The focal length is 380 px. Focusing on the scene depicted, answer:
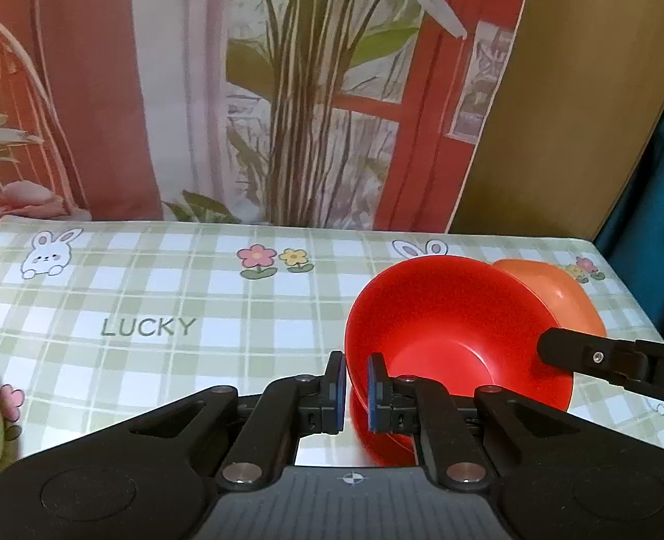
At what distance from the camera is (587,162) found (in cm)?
43.0

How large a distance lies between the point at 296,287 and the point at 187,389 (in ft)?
0.478

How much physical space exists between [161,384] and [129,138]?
0.263m

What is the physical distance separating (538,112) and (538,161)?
7.4cm

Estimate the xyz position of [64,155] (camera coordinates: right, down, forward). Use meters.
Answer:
(-0.316, -0.131, 0.348)

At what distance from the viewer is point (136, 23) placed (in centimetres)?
25.5

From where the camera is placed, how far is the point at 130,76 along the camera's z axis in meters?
0.297

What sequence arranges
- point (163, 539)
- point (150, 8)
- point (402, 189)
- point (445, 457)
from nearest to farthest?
point (163, 539) → point (445, 457) → point (150, 8) → point (402, 189)

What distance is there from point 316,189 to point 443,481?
0.416 m

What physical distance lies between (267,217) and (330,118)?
0.518 ft

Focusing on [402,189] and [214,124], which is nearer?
[214,124]

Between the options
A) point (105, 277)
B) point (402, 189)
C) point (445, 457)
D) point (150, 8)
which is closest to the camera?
point (445, 457)

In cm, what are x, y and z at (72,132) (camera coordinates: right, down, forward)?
(-29.0, -14.8, 32.6)

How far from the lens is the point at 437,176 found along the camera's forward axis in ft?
1.429

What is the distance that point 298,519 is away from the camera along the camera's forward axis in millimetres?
48

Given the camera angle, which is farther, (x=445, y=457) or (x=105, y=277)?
(x=105, y=277)

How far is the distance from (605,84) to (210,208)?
0.530m

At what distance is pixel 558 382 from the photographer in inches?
6.85

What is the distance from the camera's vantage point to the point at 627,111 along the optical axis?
0.368 metres

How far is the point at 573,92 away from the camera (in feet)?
1.169

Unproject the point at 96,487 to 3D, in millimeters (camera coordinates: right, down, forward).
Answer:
(-41, 37, 48)

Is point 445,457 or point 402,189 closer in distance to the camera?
point 445,457

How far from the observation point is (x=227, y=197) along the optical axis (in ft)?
1.462
